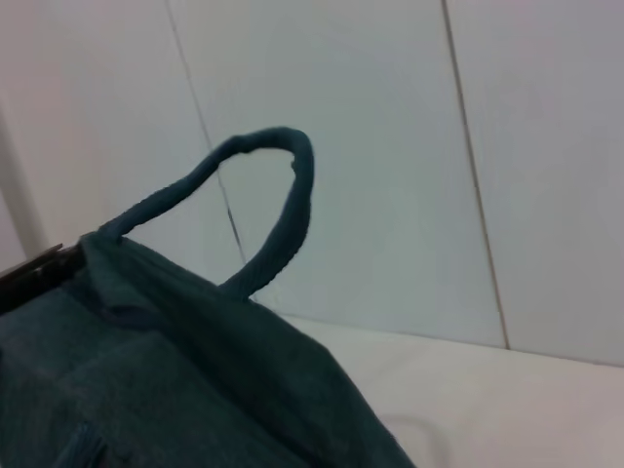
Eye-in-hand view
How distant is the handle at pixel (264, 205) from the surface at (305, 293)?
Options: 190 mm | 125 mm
125 mm
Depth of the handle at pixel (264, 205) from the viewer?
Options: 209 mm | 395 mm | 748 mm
748 mm
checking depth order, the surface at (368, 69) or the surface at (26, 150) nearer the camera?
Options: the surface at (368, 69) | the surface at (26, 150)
the surface at (368, 69)
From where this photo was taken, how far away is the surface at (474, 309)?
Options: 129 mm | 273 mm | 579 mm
579 mm
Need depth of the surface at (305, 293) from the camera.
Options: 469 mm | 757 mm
757 mm
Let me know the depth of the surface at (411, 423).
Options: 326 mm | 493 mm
493 mm
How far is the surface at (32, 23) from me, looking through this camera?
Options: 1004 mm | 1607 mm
1004 mm
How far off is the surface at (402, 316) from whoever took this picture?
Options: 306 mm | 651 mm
651 mm
